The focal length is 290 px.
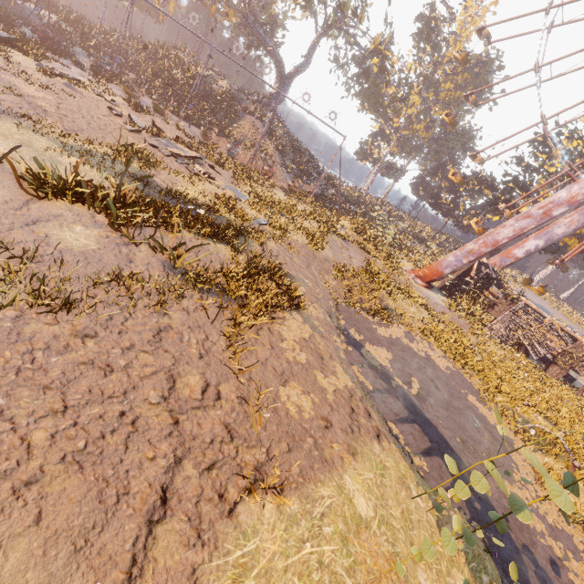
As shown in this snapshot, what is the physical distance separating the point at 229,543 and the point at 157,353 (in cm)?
285

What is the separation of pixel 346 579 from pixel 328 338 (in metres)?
5.26

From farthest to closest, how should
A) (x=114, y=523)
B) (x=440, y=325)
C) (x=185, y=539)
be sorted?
(x=440, y=325) → (x=185, y=539) → (x=114, y=523)

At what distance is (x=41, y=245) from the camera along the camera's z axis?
17.8 feet

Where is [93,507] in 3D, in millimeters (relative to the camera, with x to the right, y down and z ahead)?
(-2034, 2211, 2992)

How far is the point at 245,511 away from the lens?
12.1ft

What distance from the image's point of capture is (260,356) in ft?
20.4

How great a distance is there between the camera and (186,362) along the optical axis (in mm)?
5051

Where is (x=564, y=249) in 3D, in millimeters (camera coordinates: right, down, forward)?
(30637, -4773, 32844)

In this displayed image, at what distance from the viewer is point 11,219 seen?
5551 millimetres

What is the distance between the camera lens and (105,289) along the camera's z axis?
17.7 feet

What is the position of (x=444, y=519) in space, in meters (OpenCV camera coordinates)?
(3.02, 4.50, 5.78)

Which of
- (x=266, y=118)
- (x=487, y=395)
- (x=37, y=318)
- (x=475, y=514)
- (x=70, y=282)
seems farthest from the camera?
(x=266, y=118)

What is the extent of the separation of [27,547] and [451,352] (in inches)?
600

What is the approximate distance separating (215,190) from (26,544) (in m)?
13.3

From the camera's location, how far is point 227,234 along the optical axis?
9.79 meters

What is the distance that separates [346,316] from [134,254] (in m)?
7.76

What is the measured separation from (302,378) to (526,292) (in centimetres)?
6158

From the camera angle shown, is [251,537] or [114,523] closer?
[114,523]

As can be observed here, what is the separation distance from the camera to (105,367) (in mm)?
4246

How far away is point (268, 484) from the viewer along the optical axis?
151 inches

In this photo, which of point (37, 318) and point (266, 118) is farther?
point (266, 118)

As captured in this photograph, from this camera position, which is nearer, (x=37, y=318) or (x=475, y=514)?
(x=37, y=318)
